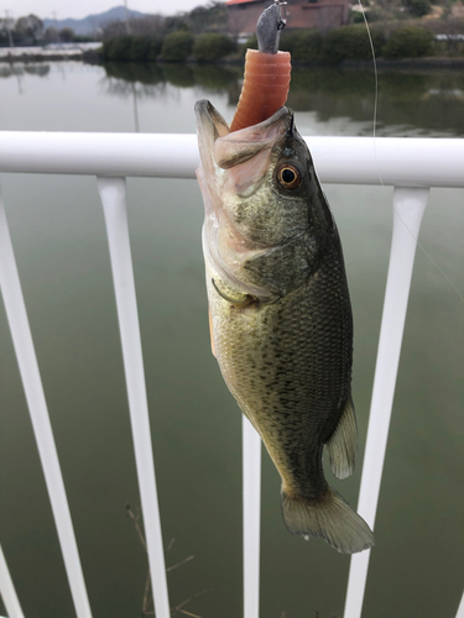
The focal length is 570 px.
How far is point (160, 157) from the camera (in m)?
0.605
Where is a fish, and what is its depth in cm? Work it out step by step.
Location: (281, 312)
Opposite edges: (207, 100), (337, 549)
Apparent span = √((337 - 207)² + (549 - 100)²) = 467 px
Real span ≈ 33.7 cm
Distance from the camera = focal length · real span / apparent span = 570 · 33.7 / 467 = 41.1 cm
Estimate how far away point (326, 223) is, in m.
0.400
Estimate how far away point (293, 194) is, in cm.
40.5
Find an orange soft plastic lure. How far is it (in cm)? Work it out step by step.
Location: (262, 88)
Opposite edges: (244, 127), (277, 52)
Apparent span = √((277 - 244)² + (127 - 52)²) = 82 px
Real span ≈ 4.6 cm
Distance from the camera = focal length · real span / apparent span = 570 · 4.6 / 82 = 32.0 cm
